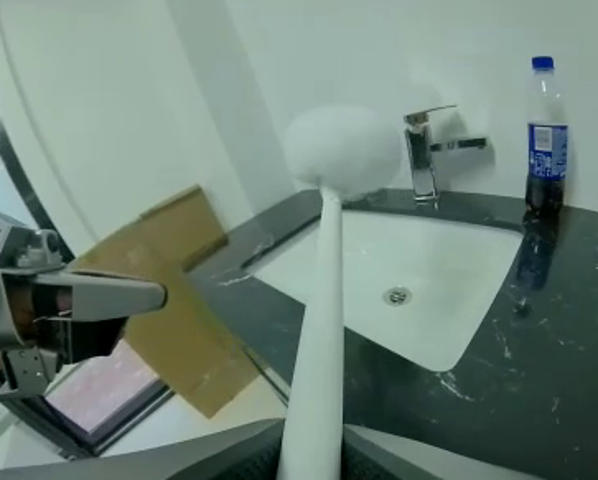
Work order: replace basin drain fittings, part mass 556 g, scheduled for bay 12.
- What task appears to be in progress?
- Apparently cleaning a bathroom sink area
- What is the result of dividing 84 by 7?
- Dividing 84 by 7 gives 12.
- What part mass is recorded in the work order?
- 556 g
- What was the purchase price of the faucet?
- The price of the faucet cannot be determined from the photo.
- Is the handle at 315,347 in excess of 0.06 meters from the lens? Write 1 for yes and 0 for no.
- 1
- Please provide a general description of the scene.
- A gripper holds a white tool with a long handle and a rounded head in front of a white sink set into a dark, marbled countertop. A chrome faucet stands behind the basin, and a plastic bottle with a blue cap and a dark liquid stands to its right. Brown cardboard and part of a grey mechanical device are visible on the left.
